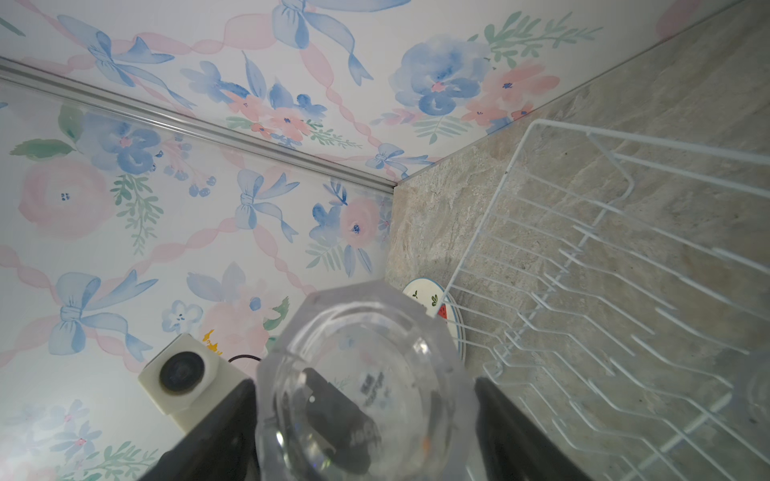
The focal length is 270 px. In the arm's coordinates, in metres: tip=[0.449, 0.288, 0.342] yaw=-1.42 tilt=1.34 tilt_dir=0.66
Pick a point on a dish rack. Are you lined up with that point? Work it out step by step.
Dish rack: pixel (608, 286)
Going straight down, the gripper lands at: (724, 404)
Gap right in the image ≈ -0.034 m
Gap up in the image ≈ 0.106 m
Image right, in the arm's axes = (cos(yaw), sin(yaw)) = (cos(-1.42), sin(-1.42)) = (0.150, -0.989)
Image up, in the arm's axes = (-sin(yaw), cos(yaw)) = (0.989, 0.150)
Move = gap right × image right + gap up × image up = -0.034 × (0.150, -0.989) + 0.106 × (0.989, 0.150) = (0.100, 0.050) m
Goal = tip + move = (0.449, 0.288) + (0.100, 0.050) = (0.549, 0.338) m
Distance to move = √(0.100² + 0.050²) = 0.112 m
Lined up (within 0.02 m)? 0.112 ≥ 0.02, so no
